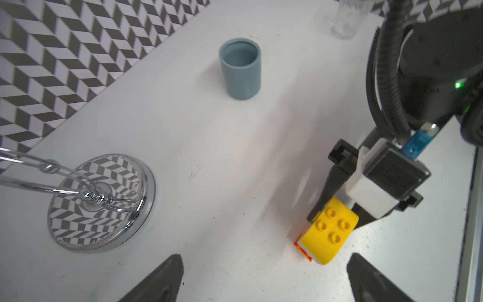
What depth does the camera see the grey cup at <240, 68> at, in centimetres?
The grey cup at <240, 68> sits about 28.1 centimetres away.
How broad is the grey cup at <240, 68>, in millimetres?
Looks like 69 millimetres.
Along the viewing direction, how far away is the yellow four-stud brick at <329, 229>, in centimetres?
It's 18.0 centimetres away.
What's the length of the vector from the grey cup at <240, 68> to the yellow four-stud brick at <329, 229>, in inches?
That's roughly 10.1 inches.
